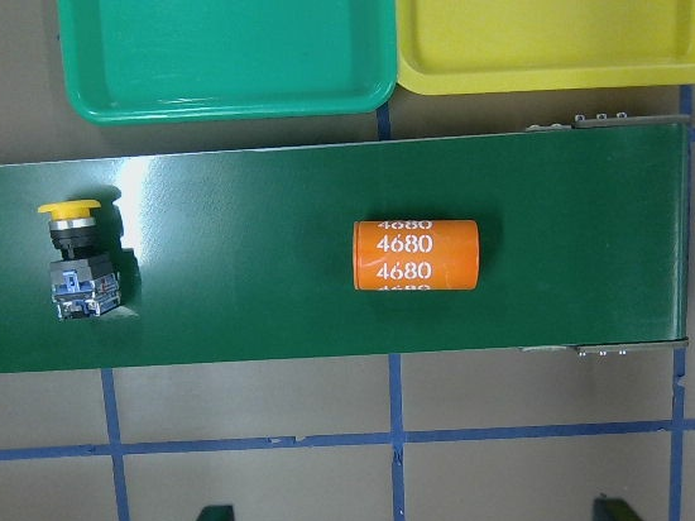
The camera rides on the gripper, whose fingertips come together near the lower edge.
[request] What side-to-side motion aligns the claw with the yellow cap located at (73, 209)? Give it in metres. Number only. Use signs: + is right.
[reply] -0.209
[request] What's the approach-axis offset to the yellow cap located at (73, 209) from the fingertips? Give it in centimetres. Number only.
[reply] 24.6
